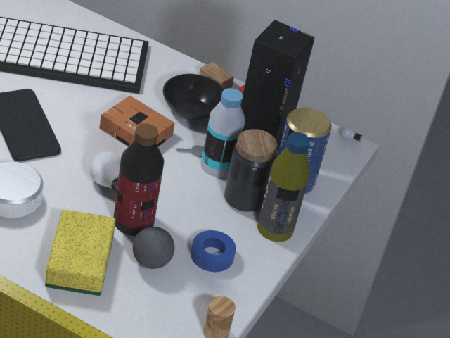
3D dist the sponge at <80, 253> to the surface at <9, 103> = 35cm
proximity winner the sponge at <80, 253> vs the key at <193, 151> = the sponge
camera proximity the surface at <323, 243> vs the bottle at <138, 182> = the bottle at <138, 182>
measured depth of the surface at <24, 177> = 154cm
